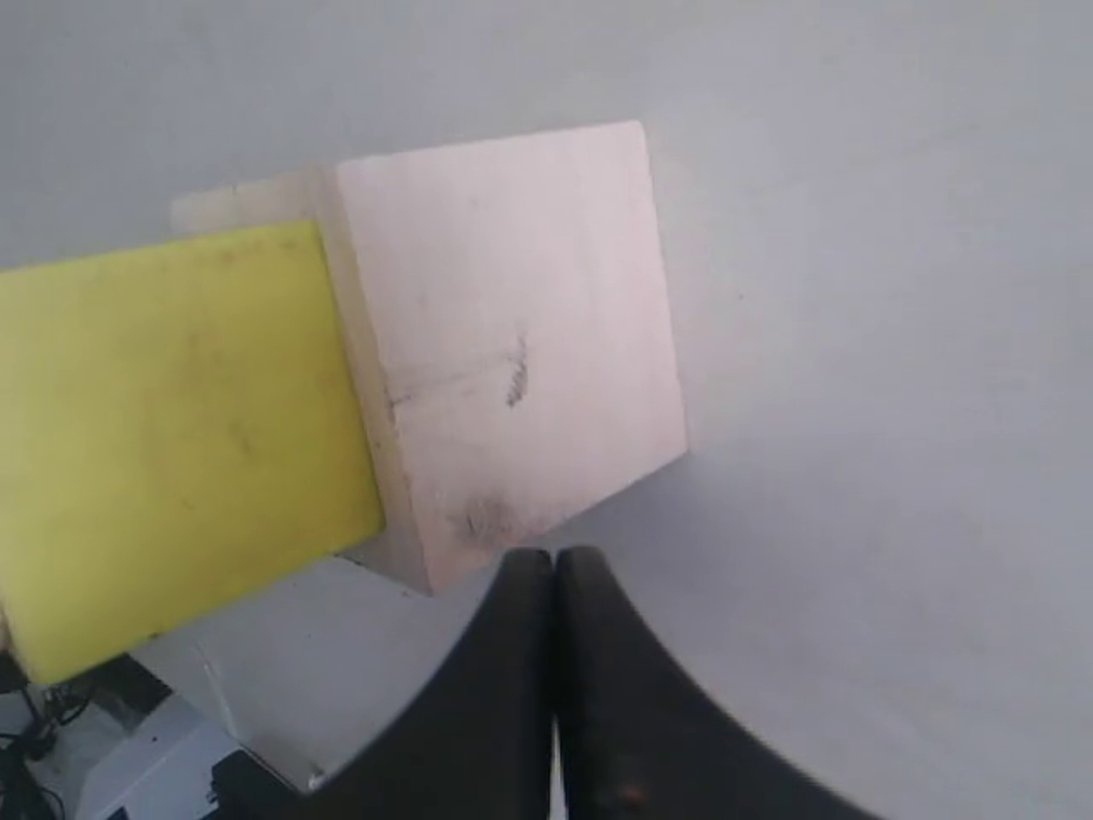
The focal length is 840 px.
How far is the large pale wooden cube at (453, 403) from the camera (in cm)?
15.8
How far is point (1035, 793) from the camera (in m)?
0.17
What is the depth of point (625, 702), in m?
0.08
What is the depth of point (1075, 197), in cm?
13.1
